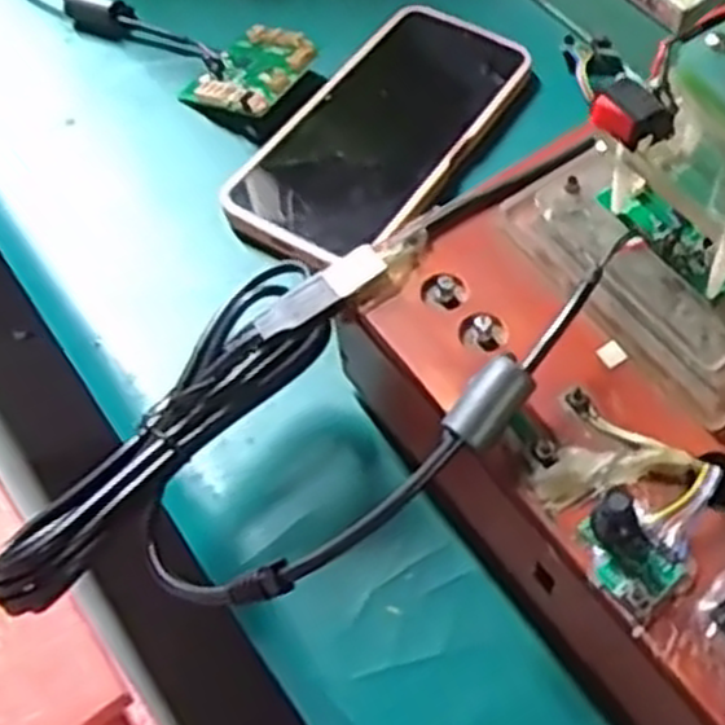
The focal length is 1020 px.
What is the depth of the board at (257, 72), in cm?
51.8
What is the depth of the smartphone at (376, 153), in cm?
50.5
